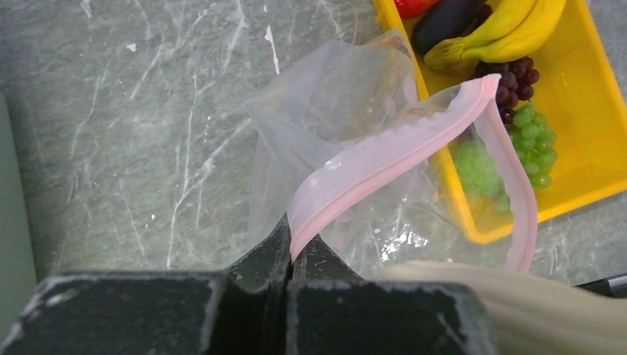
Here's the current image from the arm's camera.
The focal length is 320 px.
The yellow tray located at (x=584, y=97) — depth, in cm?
41.8 cm
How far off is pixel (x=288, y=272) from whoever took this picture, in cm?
8.4 cm
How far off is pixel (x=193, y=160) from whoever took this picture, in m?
0.408 m
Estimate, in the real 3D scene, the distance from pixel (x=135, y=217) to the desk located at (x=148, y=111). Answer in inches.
5.4 in
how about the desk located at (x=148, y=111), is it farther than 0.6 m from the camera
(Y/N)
N
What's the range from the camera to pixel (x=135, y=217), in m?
0.399 m
